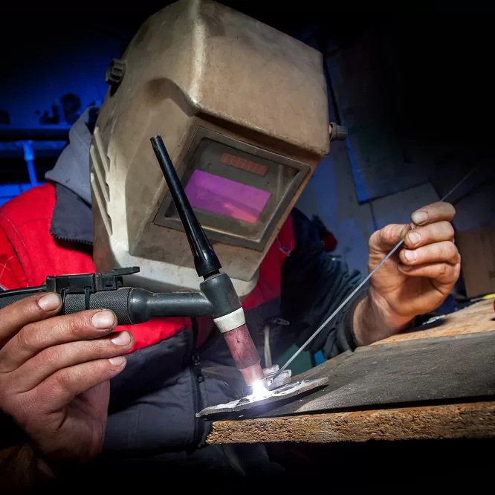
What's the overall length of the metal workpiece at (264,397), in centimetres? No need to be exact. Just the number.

11

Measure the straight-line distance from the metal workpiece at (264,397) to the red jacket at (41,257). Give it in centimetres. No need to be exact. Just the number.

36

